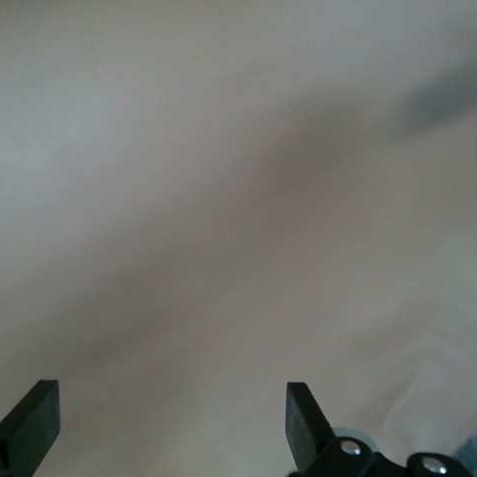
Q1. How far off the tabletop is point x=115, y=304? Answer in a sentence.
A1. It's 0 mm up.

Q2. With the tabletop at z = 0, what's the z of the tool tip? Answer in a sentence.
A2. The drop is 402 mm.

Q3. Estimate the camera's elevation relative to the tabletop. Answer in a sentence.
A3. It's 552 mm up.

